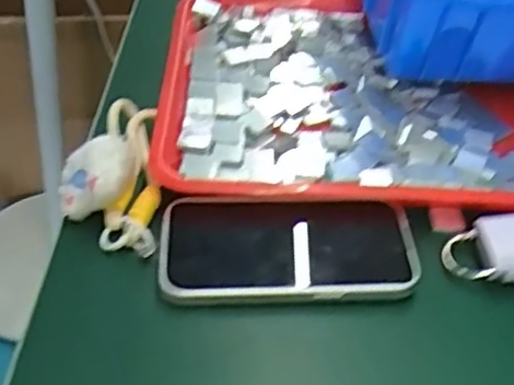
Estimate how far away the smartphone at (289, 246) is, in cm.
41.2
